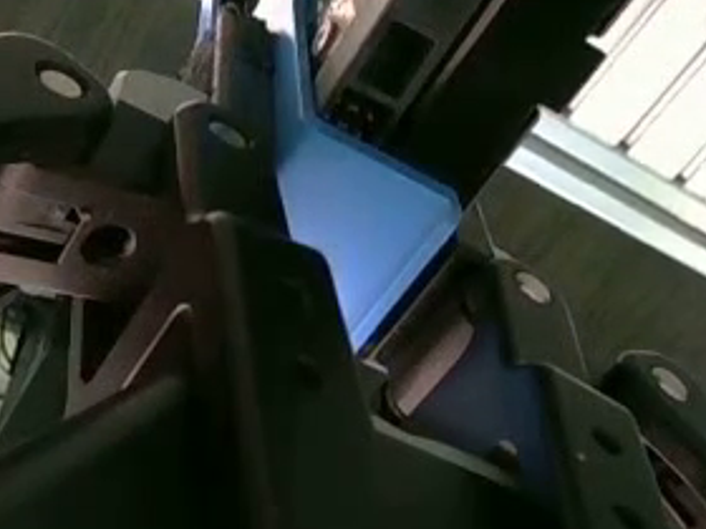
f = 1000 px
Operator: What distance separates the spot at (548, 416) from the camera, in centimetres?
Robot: 10.1 centimetres
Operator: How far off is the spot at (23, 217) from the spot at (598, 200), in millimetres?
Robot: 474 millimetres
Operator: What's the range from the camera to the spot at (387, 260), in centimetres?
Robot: 13.4 centimetres
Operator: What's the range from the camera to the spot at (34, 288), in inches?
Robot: 4.2 inches
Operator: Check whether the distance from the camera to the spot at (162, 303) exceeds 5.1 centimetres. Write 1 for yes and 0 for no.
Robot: 1
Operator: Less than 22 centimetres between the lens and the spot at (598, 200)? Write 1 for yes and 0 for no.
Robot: 0
